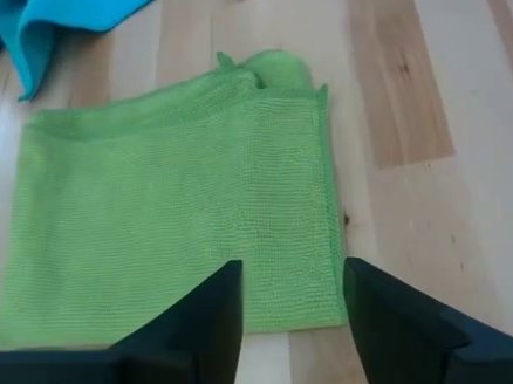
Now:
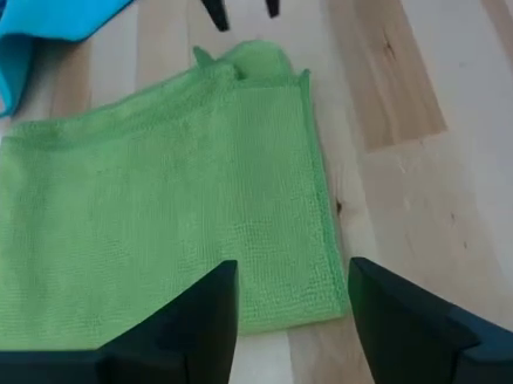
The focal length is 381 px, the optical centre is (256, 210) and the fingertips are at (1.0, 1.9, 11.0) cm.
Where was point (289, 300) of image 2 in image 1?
[294, 306]
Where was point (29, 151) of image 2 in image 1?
[48, 139]
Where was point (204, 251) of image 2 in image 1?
[215, 252]
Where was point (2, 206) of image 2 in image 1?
[20, 191]
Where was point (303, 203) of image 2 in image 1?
[313, 213]
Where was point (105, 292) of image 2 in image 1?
[119, 285]
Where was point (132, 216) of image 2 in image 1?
[147, 212]
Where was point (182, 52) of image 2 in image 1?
[204, 53]
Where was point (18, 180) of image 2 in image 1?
[36, 167]
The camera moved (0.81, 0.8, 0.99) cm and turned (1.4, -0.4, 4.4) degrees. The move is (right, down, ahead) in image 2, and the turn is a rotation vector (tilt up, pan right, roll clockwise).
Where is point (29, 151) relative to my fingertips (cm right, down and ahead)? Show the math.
Match in image 1: (48, 139)
Lens distortion: small
Corrected for the turn = (48, 139) rotated by (-1.4, 0.4, -4.4) degrees = (48, 165)
Disparity in x = 48 - 29 = 19 px
Pixels from centre = 48 - 256 = -208 px
Depth = (focal length × move right - pixels from centre × move ahead) / disparity = (381 × 0.81 - (-208) × 0.99) / 19 = (308.61 - (-205.92)) / 19 = 514.53 / 19 = 27.1 cm
Right of the camera ≈ -16.3 cm
Down from the camera ≈ -4.2 cm
From the fingertips = (right, down, depth) - fingertips = (-16.3, -4.2, 27.1) - (1.0, 1.9, 11.0) = (-17.3, -6.1, 16.1) cm
Between the fingers? no
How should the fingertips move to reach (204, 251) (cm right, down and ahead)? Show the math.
Match in image 1: (215, 252)
Lens distortion: small
Corrected for the turn = (215, 252) rotated by (-1.4, 0.4, -4.4) degrees = (221, 264)
Disparity in x = 221 - 204 = 17 px
Pixels from centre = 221 - 256 = -35 px
Depth = (focal length × move right - pixels from centre × move ahead) / disparity = (381 × 0.81 - (-35) × 0.99) / 17 = (308.61 - (-34.65)) / 17 = 343.26 / 17 = 20.2 cm
Right of the camera = (x - centre x) × depth / focal length = (204 - 256) × 20.2 / 381 = -2.8 cm
Down from the camera = (y - centre y) × depth / focal length = (251 - 210) × 20.2 / 381 = 2.2 cm
From the fingertips = (right, down, depth) - fingertips = (-2.8, 2.2, 20.2) - (1.0, 1.9, 11.0) = (-3.8, 0.3, 9.2) cm
Between the fingers? no
